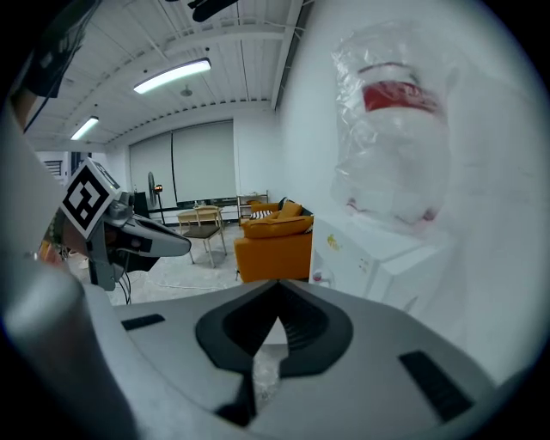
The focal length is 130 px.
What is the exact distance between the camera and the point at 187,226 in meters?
2.693

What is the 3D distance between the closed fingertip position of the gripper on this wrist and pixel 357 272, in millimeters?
164

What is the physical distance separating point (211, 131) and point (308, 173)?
2908 millimetres

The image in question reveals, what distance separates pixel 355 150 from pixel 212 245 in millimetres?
2212

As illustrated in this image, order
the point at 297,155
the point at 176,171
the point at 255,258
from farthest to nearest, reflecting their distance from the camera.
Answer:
the point at 176,171, the point at 297,155, the point at 255,258

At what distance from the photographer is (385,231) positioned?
0.212m

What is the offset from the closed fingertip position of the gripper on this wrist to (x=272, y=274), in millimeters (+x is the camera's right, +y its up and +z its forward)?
(-47, -427, 877)

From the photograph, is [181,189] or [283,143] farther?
[181,189]

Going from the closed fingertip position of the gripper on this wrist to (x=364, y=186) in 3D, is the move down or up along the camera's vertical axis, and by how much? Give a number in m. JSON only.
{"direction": "up", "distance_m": 0.112}

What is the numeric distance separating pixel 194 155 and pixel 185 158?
27.9cm

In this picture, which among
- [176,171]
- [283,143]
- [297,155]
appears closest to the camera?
[297,155]

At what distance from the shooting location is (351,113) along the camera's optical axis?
20.6cm

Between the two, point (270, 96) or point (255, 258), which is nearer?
point (255, 258)

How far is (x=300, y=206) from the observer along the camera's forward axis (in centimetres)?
128.4

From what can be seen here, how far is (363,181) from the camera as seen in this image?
23.7 cm

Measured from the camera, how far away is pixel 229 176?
9.595 feet

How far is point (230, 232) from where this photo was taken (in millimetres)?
2508

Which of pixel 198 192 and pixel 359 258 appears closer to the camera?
pixel 359 258

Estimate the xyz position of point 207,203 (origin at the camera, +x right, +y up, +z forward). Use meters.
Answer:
(-1.801, 0.286, 2.999)

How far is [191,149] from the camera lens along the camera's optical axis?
2.660 m

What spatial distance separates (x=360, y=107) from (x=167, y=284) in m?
1.831

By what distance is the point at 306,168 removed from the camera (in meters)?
1.236

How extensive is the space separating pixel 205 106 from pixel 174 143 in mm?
1216

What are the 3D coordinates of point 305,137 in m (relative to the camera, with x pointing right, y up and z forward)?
(0.258, 0.775, 1.174)

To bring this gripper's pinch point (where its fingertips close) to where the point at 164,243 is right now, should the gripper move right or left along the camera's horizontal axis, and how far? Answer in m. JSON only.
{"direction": "left", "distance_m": 0.140}

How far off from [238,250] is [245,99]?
3.312m

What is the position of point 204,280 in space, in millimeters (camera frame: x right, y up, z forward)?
(-778, -688, 1161)
